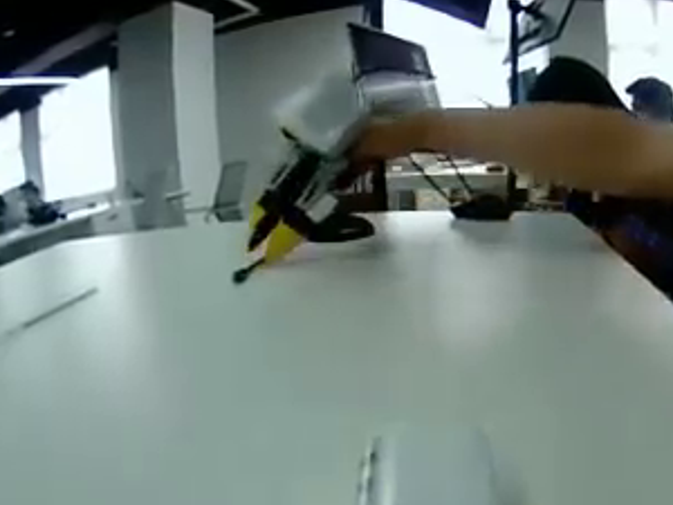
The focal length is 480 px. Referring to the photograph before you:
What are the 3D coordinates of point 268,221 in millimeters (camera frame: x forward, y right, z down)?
(498, -73, -34)

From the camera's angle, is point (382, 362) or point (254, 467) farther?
point (382, 362)

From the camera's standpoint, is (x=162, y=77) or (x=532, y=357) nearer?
(x=532, y=357)

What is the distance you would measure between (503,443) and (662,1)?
5346mm

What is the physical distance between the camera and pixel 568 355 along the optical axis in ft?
0.741

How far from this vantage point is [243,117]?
5.131m

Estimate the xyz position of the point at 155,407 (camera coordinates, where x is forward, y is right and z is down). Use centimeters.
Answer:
(22.1, -9.5, 7.4)

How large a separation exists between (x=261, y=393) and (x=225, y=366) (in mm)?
46

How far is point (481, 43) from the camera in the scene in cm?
427.2

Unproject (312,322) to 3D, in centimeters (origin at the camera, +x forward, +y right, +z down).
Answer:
(31.7, -1.6, 4.6)

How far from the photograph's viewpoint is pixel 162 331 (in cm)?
33.5

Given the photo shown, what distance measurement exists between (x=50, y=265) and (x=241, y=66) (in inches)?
190.83

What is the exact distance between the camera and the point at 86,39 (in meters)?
4.402

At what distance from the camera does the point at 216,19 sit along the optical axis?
4771 mm

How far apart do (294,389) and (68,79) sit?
671.4cm

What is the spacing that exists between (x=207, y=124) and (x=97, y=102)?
2.068m

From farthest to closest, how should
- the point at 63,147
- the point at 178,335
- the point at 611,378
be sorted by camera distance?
the point at 63,147
the point at 178,335
the point at 611,378

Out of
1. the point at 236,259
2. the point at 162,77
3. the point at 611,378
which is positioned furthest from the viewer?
the point at 162,77

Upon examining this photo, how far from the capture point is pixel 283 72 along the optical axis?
493.0cm

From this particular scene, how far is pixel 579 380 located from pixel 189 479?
0.182 metres

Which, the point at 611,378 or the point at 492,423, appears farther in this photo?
the point at 611,378

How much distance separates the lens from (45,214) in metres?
2.737

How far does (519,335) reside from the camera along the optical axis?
0.261 m
